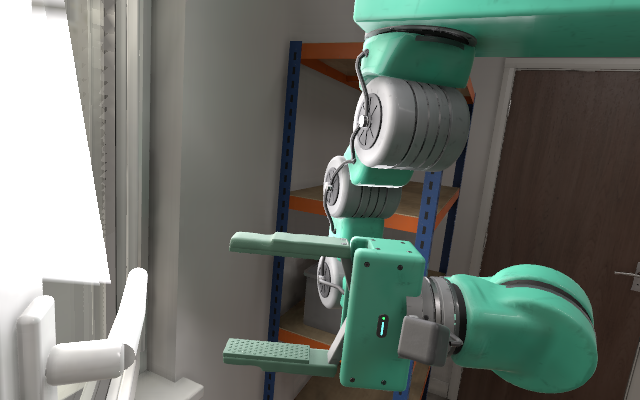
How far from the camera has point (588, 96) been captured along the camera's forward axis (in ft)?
6.038

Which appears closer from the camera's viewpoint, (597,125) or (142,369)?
(142,369)

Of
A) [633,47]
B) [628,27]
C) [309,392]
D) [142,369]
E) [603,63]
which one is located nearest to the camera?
[628,27]

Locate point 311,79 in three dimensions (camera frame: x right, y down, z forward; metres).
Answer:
(-0.027, -0.386, 1.175)

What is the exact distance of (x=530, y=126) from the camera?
1.960 metres

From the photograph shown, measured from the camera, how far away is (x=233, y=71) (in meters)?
0.831

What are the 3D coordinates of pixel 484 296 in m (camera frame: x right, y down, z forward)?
(0.127, 0.075, 0.283)

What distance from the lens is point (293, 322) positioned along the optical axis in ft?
3.903

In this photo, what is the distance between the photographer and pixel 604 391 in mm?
1963

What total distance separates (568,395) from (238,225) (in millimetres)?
2184

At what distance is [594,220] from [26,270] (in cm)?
231.5

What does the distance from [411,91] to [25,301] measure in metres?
0.403

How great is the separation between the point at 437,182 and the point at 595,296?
1650mm

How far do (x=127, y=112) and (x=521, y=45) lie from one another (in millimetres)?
618

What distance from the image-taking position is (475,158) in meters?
2.090

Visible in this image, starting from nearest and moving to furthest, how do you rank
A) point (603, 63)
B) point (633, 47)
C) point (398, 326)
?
point (398, 326) < point (633, 47) < point (603, 63)

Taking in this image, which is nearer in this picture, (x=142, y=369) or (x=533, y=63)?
(x=142, y=369)

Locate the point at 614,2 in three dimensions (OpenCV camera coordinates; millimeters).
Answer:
(256, -172, 319)

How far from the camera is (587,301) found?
0.291 meters

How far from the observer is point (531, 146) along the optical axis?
1969 mm

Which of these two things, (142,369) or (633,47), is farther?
(142,369)

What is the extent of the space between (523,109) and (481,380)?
1605mm

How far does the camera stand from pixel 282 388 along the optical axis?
1348mm
